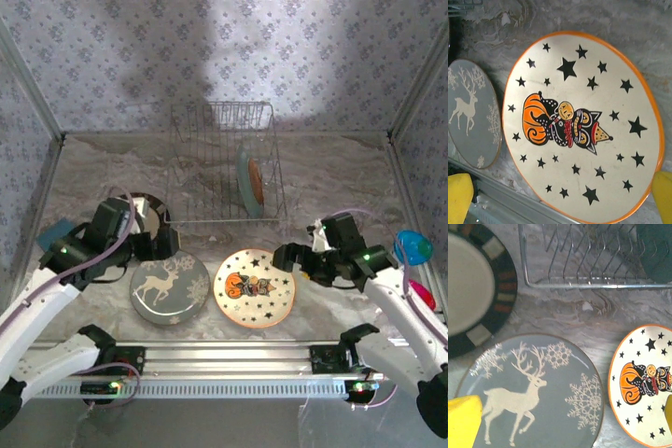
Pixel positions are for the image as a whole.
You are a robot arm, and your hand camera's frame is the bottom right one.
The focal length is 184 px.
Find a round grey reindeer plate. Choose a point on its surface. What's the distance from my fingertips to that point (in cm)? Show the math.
Where the fingertips would meet: pixel (573, 405), depth: about 9.3 cm
Round grey reindeer plate: pixel (531, 394), depth: about 27.5 cm
Ahead = object depth - fingertip depth = 27.5 - 9.3 = 18.2 cm
Right of the fingertips: about -6.1 cm
Down from the fingertips: about 5.3 cm
Total distance = sqrt(ahead^2 + right^2 + down^2) = sqrt(18.2^2 + (-6.1)^2 + 5.3^2) = 19.9 cm
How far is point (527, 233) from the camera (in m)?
0.327
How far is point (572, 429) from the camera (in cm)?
28.4
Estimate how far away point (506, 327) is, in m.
0.289
